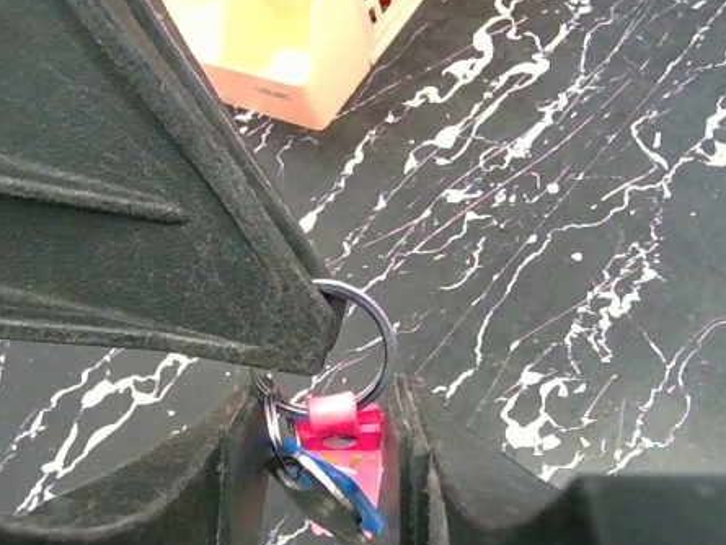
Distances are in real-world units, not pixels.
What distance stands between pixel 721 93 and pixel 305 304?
0.359 metres

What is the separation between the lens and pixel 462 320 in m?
0.344

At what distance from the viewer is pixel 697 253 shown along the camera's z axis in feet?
1.072

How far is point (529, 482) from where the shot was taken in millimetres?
82

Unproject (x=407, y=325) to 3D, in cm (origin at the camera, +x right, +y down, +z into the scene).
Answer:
(2.4, 2.9, 35.3)

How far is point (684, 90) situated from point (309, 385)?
0.916ft

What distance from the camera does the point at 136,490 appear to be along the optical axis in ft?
0.252

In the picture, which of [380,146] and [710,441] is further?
[380,146]

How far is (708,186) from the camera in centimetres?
34.5

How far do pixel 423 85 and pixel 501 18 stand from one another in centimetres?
7.7

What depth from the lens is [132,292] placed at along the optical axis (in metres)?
0.106

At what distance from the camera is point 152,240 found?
0.103 m

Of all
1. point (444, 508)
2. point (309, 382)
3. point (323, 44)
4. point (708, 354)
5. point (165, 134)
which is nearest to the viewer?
point (444, 508)

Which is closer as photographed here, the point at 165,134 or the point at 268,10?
the point at 165,134

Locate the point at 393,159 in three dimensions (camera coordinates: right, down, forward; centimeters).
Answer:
(2.0, -7.3, 42.0)

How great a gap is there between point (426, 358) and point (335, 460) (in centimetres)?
20.8

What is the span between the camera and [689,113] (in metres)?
0.374

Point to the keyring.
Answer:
[366, 333]
